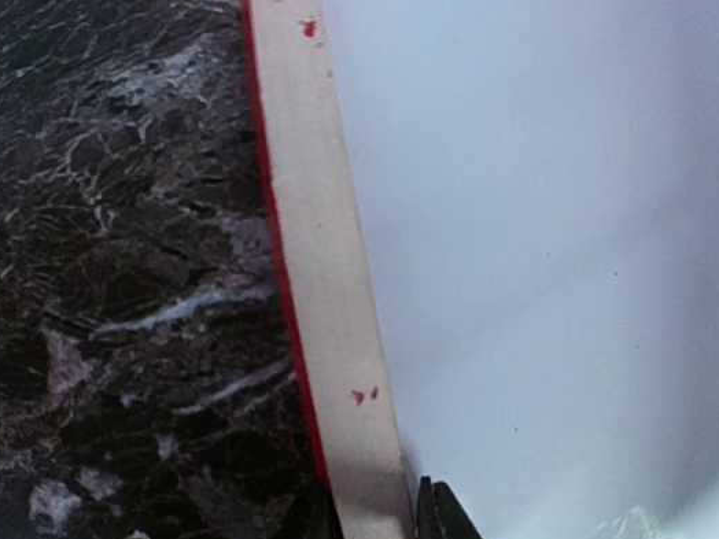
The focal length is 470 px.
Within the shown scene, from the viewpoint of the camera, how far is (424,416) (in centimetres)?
10.8

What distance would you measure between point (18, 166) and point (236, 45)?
0.061 metres

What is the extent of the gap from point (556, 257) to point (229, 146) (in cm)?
8.9

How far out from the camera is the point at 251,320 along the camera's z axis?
102 millimetres

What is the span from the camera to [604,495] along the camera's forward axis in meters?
0.121

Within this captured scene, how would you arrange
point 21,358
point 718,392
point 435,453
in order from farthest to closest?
point 718,392 → point 435,453 → point 21,358

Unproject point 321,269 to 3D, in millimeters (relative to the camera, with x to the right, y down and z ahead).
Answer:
(-8, 0, 97)

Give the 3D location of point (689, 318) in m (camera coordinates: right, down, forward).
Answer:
(0.115, 0.018, 0.136)

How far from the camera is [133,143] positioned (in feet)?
0.319

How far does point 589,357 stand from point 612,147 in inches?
2.58

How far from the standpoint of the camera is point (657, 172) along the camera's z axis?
0.445 ft

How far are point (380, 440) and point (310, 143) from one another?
6.5 centimetres

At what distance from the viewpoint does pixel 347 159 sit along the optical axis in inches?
4.02

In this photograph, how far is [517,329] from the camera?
116 millimetres

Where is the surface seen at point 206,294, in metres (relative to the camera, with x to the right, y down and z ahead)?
(-0.034, 0.006, 0.100)

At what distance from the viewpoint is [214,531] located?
9.6cm

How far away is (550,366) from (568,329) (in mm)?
12

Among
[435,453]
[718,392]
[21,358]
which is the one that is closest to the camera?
[21,358]

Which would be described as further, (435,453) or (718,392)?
(718,392)

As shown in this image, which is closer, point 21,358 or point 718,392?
point 21,358

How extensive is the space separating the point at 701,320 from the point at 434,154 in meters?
0.117

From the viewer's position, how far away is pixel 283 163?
3.84 inches

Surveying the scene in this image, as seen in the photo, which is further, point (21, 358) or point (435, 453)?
point (435, 453)
